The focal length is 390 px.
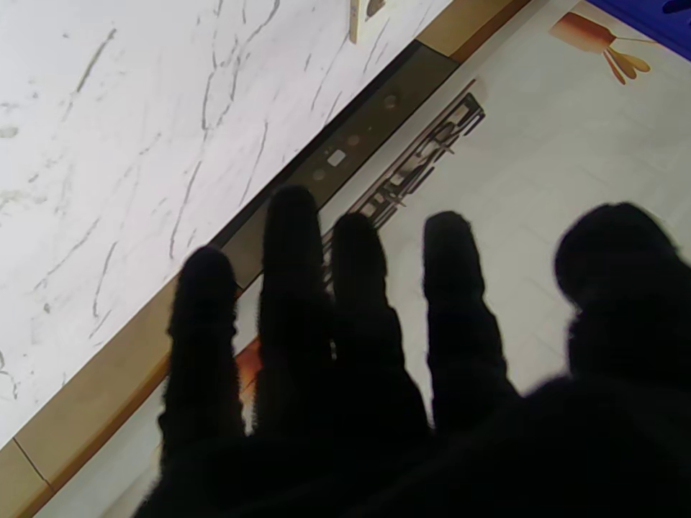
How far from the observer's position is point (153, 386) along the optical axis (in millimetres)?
528

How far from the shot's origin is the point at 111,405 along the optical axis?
0.514 metres

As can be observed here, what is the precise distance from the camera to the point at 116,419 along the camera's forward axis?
0.510m

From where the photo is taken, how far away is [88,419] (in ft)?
1.660

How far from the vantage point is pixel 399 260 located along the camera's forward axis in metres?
0.608

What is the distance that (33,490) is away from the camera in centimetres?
47.6

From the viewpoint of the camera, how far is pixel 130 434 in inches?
20.08

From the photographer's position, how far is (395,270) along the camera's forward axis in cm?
60.4

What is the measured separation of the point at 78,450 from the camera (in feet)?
1.625
